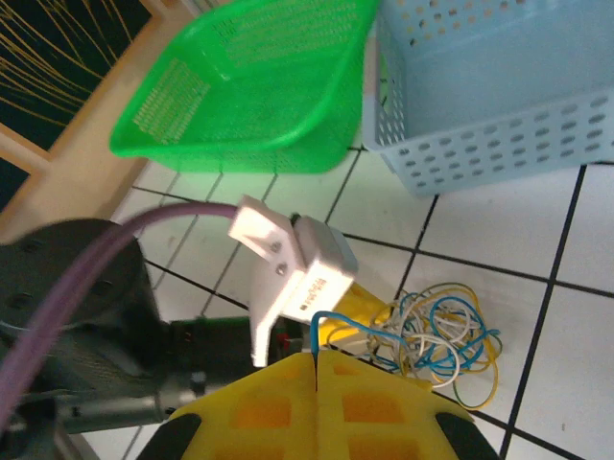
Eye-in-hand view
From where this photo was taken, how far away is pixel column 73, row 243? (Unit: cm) 15.7
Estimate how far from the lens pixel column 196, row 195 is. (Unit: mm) 523
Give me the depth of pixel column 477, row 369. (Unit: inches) 10.0
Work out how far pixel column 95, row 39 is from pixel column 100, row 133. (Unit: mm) 151
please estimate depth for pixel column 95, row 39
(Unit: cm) 62.0
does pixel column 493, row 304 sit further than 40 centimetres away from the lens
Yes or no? No
